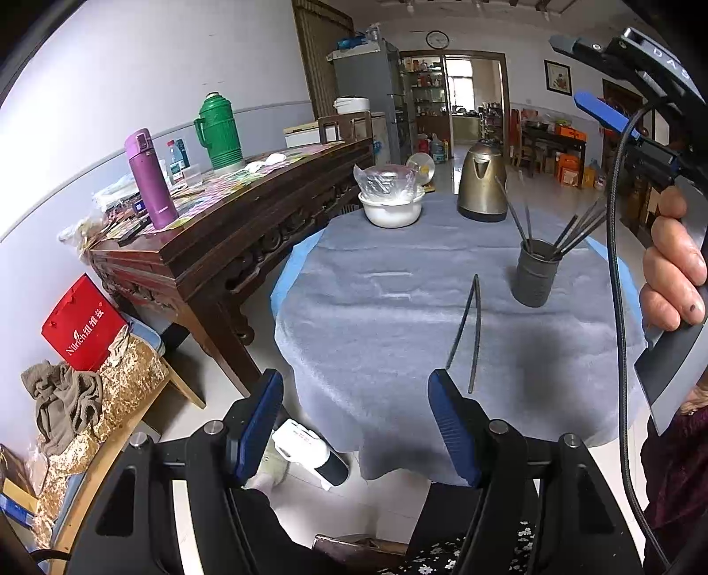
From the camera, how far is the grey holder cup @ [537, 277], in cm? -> 38.5
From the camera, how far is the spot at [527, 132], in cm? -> 293.8
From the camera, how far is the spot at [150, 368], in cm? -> 77.5
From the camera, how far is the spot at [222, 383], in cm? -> 117.2
